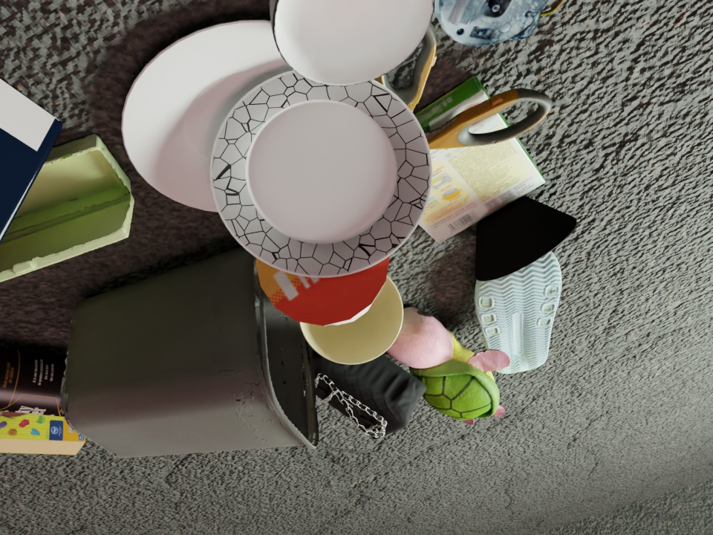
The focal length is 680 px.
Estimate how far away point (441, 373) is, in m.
0.895
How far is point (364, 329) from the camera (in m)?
0.764
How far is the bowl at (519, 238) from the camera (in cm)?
74.6
